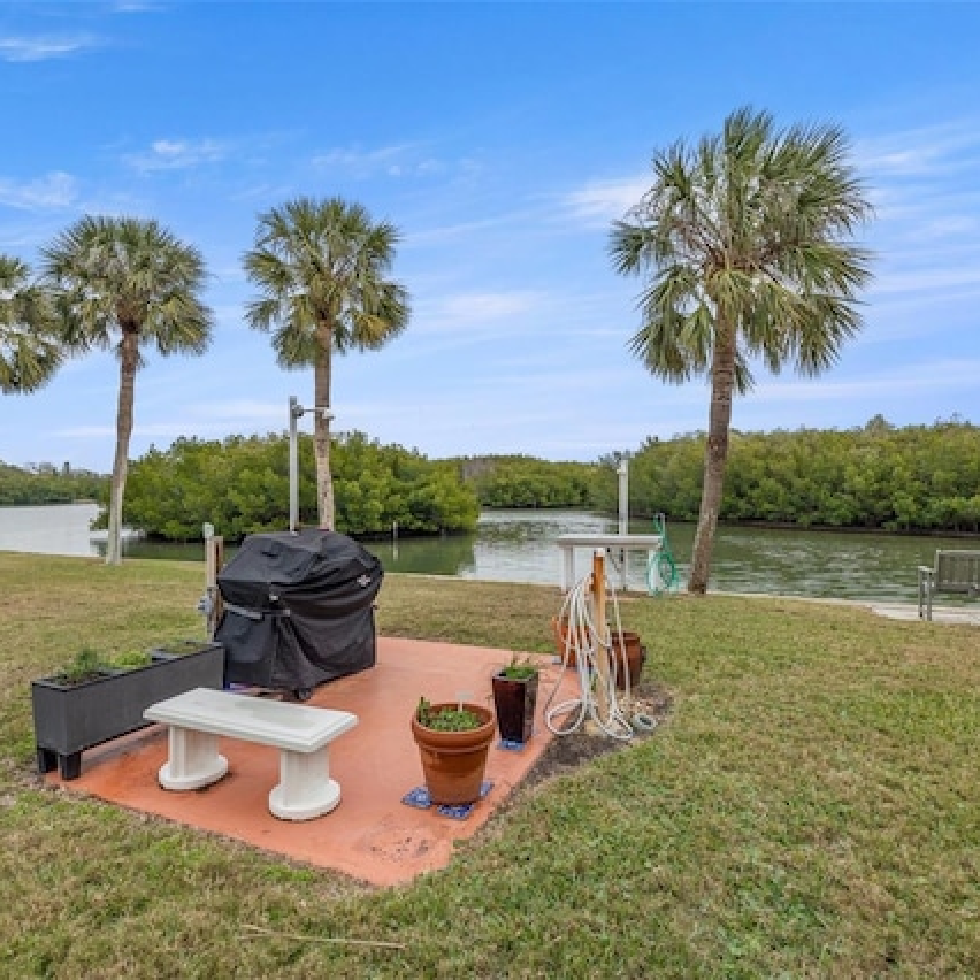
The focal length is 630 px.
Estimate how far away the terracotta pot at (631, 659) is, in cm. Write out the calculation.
Edge pixels: (625, 630), (632, 689)
Physical size ≈ 38.8 cm
Size in the image = sqrt((632 - 625)^2 + (689 - 630)^2) = 59 px
Depth = focal length * physical size / size in the image = 630 * 38.8 / 59 = 414.3 cm
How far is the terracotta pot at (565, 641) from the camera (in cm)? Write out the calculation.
Edge pixels: (560, 616), (568, 667)
Physical size ≈ 32.5 cm
Size in the image = sqrt((568 - 560)^2 + (667 - 616)^2) = 52 px
Depth = focal length * physical size / size in the image = 630 * 32.5 / 52 = 393.8 cm
